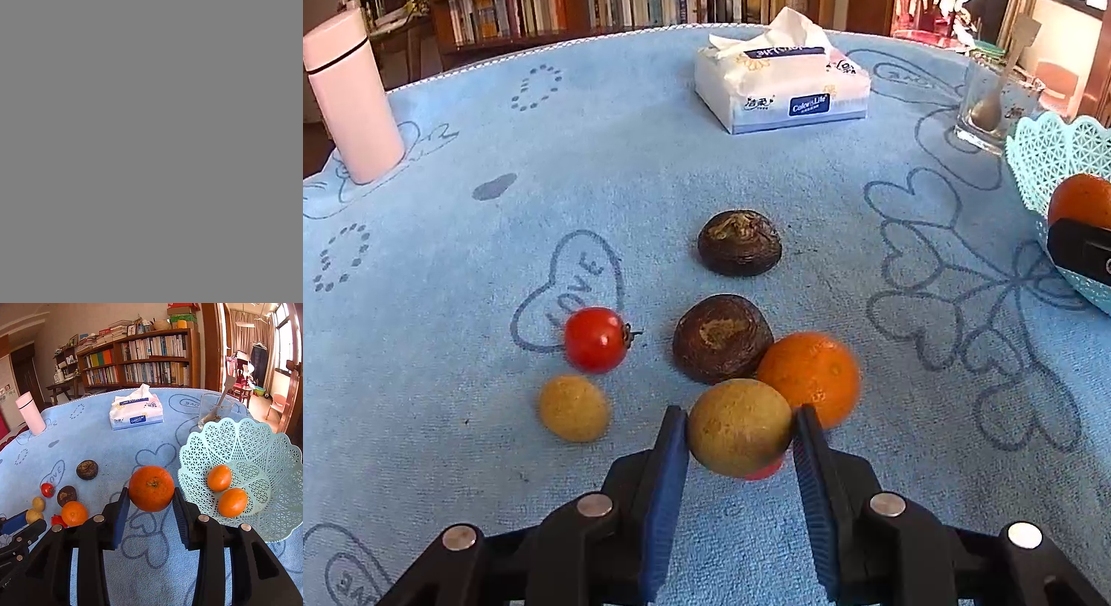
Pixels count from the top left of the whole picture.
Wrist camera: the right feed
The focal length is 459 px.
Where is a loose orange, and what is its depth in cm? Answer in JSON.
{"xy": [808, 378], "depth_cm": 16.1}
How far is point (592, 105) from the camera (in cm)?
36.0
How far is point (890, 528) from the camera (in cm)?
6.9
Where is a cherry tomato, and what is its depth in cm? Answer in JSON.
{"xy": [598, 339], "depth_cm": 18.1}
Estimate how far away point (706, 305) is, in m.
0.195
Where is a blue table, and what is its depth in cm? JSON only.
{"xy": [374, 332], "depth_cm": 19.4}
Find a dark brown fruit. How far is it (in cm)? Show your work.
Location: (722, 337)
Edges: (695, 380), (746, 298)
Span in pixels = sqrt((746 - 695)^2 + (380 - 298)^2) = 97 px
Actual span: about 4.0 cm
Depth = focal length * actual span / span in pixels = 459 * 4.0 / 97 = 18.9 cm
